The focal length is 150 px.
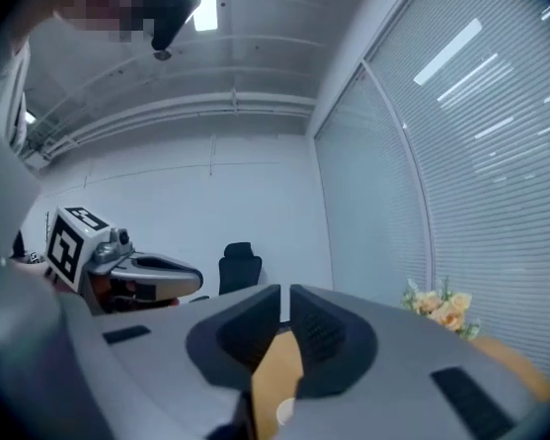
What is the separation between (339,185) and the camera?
132.0 cm

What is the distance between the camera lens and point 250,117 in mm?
1924

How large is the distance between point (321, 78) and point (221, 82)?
4.873 feet

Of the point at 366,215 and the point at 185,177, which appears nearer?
the point at 366,215

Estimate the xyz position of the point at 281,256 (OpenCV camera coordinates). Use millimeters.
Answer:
(80, 436, 1749)

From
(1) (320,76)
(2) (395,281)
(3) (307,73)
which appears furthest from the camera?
(3) (307,73)

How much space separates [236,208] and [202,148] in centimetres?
96.8

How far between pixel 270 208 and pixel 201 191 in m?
0.882

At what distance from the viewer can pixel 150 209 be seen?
1.640m

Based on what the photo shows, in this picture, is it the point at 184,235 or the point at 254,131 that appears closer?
the point at 184,235

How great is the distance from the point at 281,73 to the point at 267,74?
14.65 inches

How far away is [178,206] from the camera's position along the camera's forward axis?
169.3 cm

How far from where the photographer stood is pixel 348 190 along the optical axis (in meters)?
1.200

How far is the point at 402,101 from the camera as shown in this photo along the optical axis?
1.683 ft

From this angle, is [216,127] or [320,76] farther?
[216,127]

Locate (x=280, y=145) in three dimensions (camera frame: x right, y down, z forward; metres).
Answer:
(0.077, -1.025, 1.914)

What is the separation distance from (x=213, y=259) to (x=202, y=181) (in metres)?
0.974

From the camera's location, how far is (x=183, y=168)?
5.705 feet

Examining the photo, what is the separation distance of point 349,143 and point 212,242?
1758 millimetres

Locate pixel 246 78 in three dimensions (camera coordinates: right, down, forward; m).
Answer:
(-0.454, -2.094, 1.666)

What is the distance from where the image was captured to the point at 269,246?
1754mm

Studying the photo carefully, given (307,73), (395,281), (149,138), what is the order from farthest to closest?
(149,138) > (307,73) > (395,281)

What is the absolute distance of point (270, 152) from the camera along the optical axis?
1886mm
